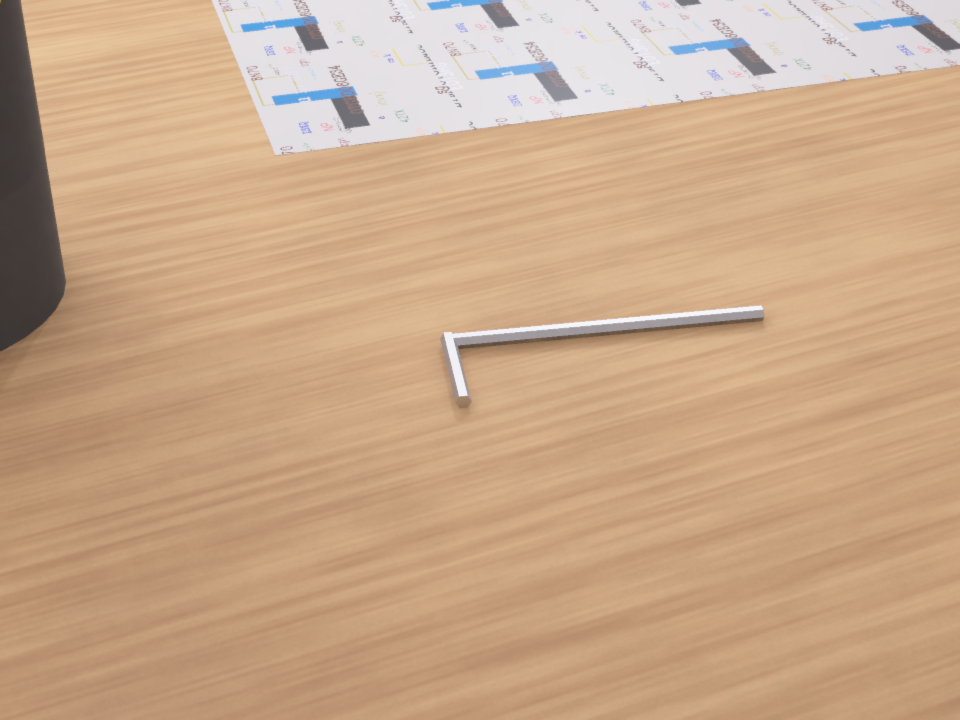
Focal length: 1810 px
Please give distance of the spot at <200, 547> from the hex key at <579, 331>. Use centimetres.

12.2 cm.

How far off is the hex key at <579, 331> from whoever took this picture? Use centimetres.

46.7 cm.

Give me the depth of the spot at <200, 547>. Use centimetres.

39.6 cm.

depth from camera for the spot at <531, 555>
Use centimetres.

39.1 cm.

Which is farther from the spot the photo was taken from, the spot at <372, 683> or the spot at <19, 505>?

The spot at <19, 505>.

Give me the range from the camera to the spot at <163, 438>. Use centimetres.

43.3 cm.

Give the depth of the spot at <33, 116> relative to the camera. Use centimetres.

46.7 cm.

